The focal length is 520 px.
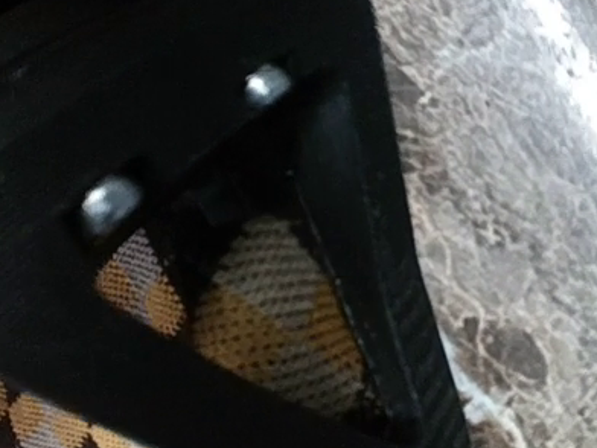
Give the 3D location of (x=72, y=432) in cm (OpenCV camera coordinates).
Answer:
(-6.0, 5.4, 12.1)

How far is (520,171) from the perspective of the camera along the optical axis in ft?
0.29

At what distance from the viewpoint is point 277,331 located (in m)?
0.07

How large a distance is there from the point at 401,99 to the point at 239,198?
4.2 cm

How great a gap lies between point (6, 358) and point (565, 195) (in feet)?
0.29

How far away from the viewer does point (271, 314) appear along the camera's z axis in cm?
6.9

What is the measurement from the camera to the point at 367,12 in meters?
0.06

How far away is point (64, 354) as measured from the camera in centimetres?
4.1

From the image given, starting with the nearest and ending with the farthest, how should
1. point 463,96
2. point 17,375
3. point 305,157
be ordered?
point 17,375 → point 305,157 → point 463,96

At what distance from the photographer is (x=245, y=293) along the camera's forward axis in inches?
2.78

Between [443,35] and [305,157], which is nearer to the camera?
[305,157]

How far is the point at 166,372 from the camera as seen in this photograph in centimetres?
4.8

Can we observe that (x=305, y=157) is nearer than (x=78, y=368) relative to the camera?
No

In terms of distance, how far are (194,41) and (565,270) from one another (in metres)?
0.08

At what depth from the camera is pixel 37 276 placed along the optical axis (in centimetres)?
3.9

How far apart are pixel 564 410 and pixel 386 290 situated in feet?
0.17

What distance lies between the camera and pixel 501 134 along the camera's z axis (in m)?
0.09

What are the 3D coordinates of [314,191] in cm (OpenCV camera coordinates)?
(0.2, -0.4, 6.7)

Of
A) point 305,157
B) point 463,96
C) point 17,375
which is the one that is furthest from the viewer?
point 463,96

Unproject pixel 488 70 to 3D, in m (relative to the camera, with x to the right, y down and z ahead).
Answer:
(0.035, -0.029, 0.091)

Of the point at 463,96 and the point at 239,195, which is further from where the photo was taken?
the point at 463,96

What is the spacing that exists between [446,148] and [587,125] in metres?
0.03

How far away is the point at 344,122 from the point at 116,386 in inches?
1.56
